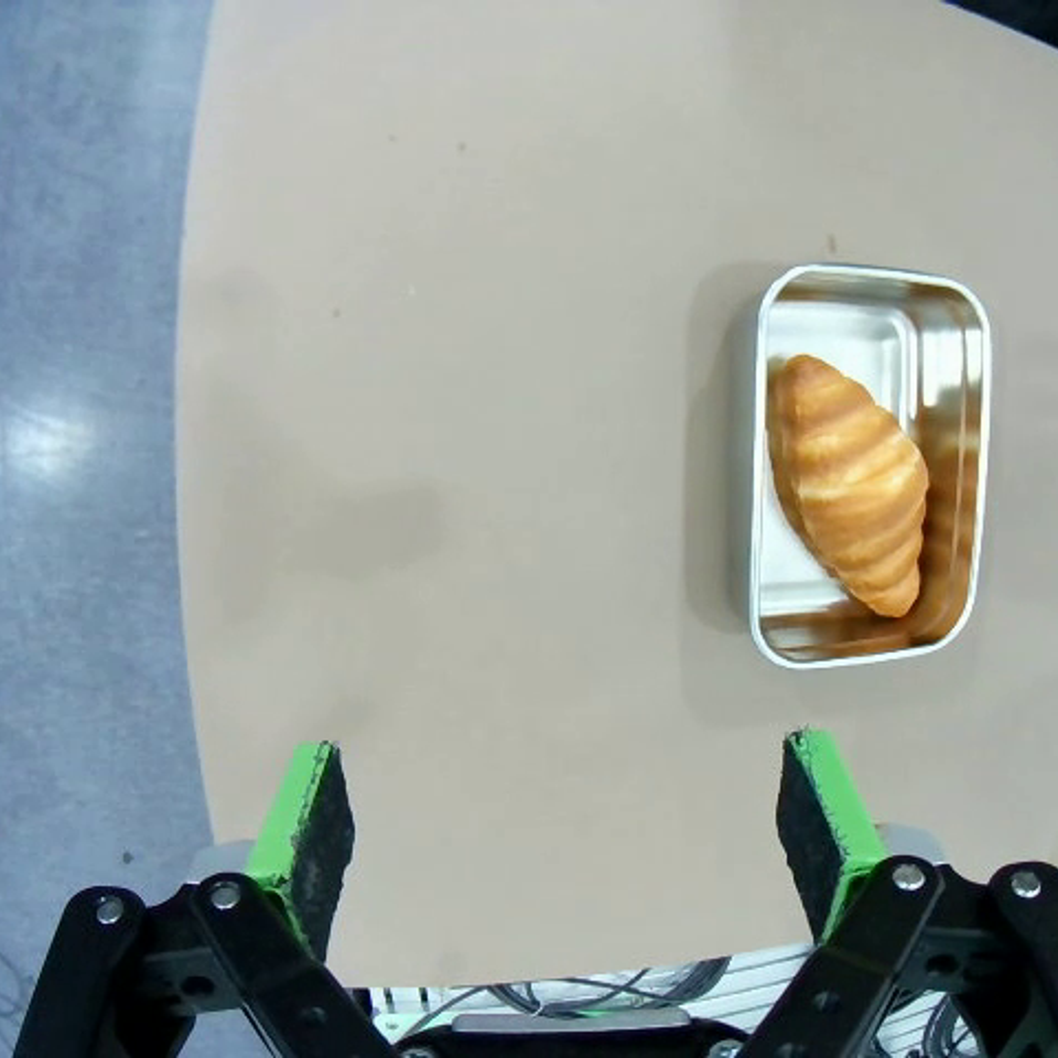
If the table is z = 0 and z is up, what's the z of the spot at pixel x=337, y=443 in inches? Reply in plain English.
Its height is 0.0 inches.
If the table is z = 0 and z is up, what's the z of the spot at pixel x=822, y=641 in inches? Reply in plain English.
Its height is 0.8 inches.
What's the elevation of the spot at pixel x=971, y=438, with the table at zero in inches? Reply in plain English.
It's 1.5 inches up.
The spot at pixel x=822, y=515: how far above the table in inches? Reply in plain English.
Its height is 1.5 inches.
